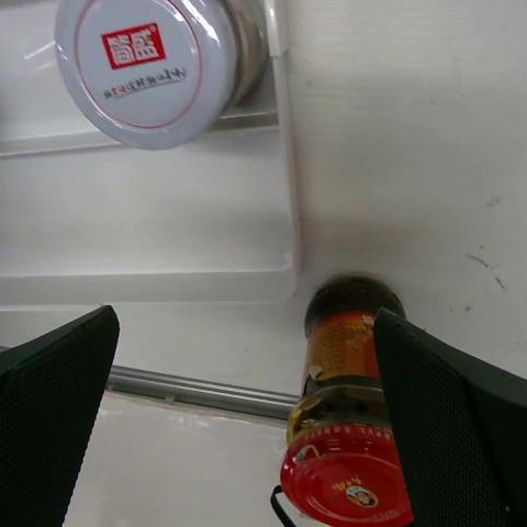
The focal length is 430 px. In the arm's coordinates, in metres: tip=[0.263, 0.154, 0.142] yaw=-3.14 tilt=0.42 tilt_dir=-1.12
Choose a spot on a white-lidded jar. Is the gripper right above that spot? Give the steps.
White-lidded jar: pixel (154, 70)
Where the gripper would land: (291, 201)
Gap right in the image ≈ -0.038 m
Gap up in the image ≈ 0.076 m
Image right, in the arm's axes = (cos(yaw), sin(yaw)) = (cos(-3.14), sin(-3.14)) = (-1.000, -0.002)
Image up, in the arm's axes = (-sin(yaw), cos(yaw)) = (0.002, -1.000)
Move = gap right × image right + gap up × image up = -0.038 × (-1.000, -0.002) + 0.076 × (0.002, -1.000) = (0.038, -0.076) m
Goal = tip + move = (0.263, 0.154) + (0.038, -0.076) = (0.301, 0.078) m
Length of the move = √(0.038² + (-0.076)²) = 0.085 m
Lined up (within 0.02 m)? 0.085 ≥ 0.02, so no
